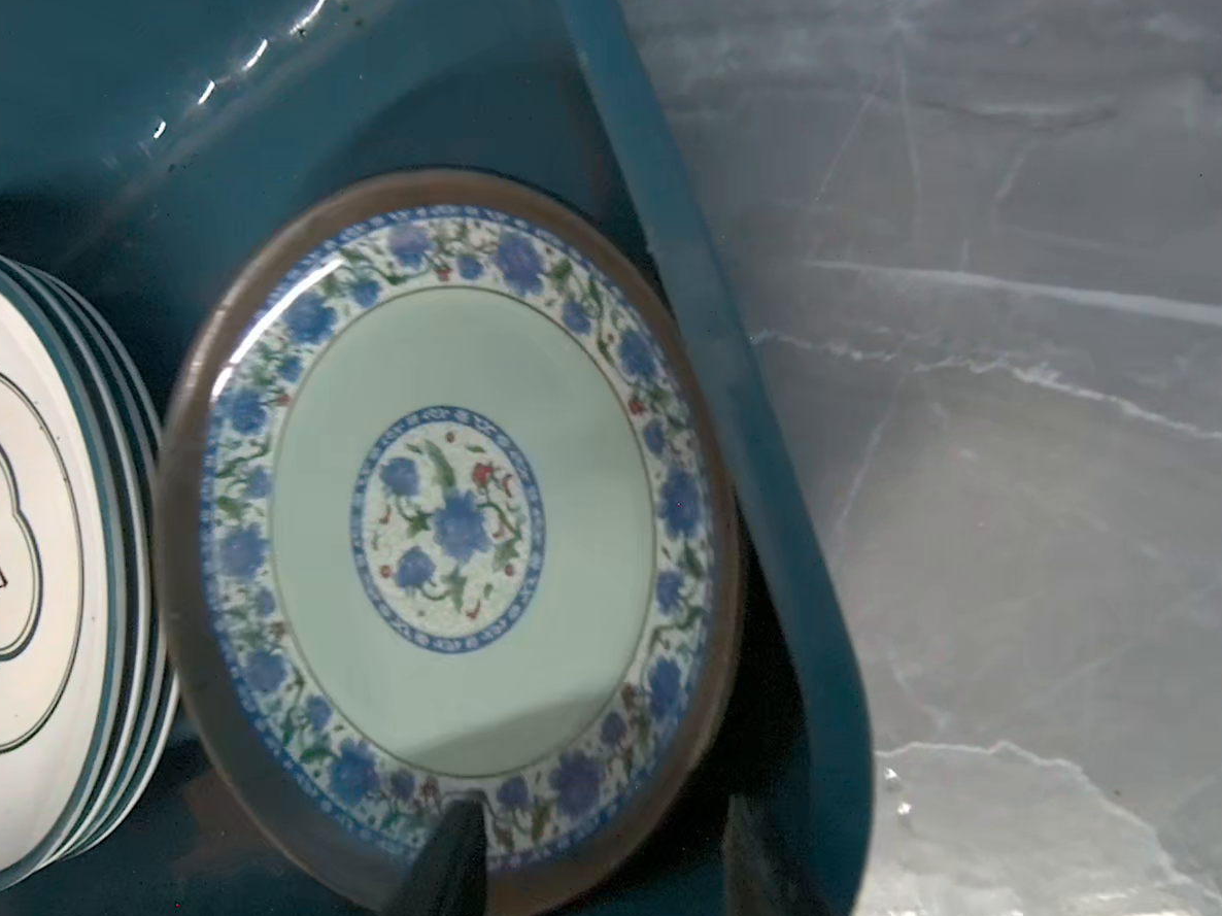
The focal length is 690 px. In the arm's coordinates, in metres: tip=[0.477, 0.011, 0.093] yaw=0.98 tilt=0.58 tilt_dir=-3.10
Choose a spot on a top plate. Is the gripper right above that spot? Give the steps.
Top plate: pixel (452, 521)
Spot straight below the gripper: (680, 713)
Error right in the picture ≈ -0.058 m
Error up in the picture ≈ 0.032 m
Picture right, in the arm's axes = (cos(yaw), sin(yaw)) = (cos(0.98), sin(0.98)) = (0.557, 0.830)
Picture up, in the arm's axes = (-sin(yaw), cos(yaw)) = (-0.830, 0.557)
Move = error right · picture right + error up · picture up = -0.058 · (0.557, 0.830) + 0.032 · (-0.830, 0.557) = (-0.059, -0.030) m
New position = tip + move = (0.477, 0.011) + (-0.059, -0.030) = (0.418, -0.019) m
Distance to move = √((-0.059)² + (-0.030)²) = 0.066 m
Lined up (within 0.02 m)? 0.066 ≥ 0.02, so no
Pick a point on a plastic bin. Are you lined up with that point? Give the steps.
Plastic bin: pixel (129, 40)
Spot straight below the gripper: (680, 713)
Error right in the picture ≈ -0.157 m
Error up in the picture ≈ 0.153 m
Picture right, in the arm's axes = (cos(yaw), sin(yaw)) = (cos(0.98), sin(0.98)) = (0.557, 0.830)
Picture up, in the arm's axes = (-sin(yaw), cos(yaw)) = (-0.830, 0.557)
Move = error right · picture right + error up · picture up = -0.157 · (0.557, 0.830) + 0.153 · (-0.830, 0.557) = (-0.214, -0.045) m
New position = tip + move = (0.477, 0.011) + (-0.214, -0.045) = (0.263, -0.034) m
Distance to move = √((-0.214)² + (-0.045)²) = 0.219 m
Lined up (within 0.02 m)? 0.219 ≥ 0.02, so no
